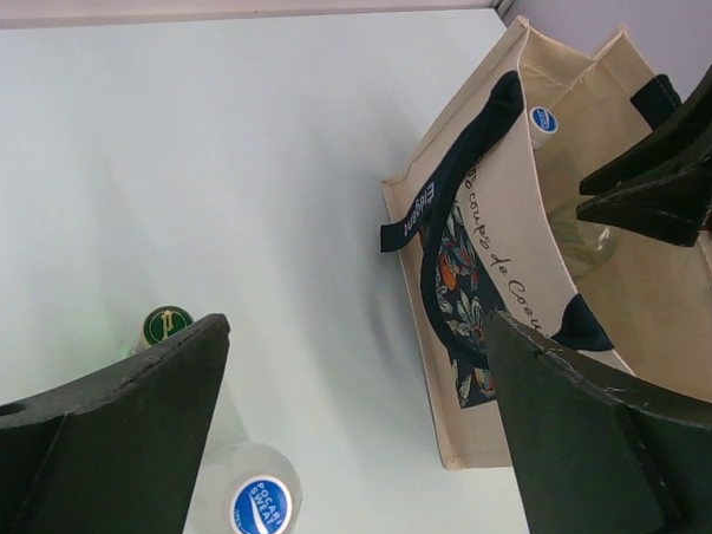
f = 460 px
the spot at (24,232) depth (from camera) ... 422 mm.
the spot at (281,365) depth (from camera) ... 450 mm.
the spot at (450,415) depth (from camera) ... 465 mm.
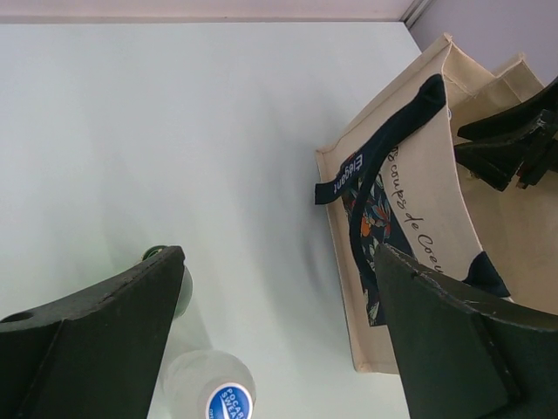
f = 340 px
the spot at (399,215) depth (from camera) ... 358 mm.
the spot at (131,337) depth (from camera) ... 99 mm.
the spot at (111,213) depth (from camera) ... 419 mm.
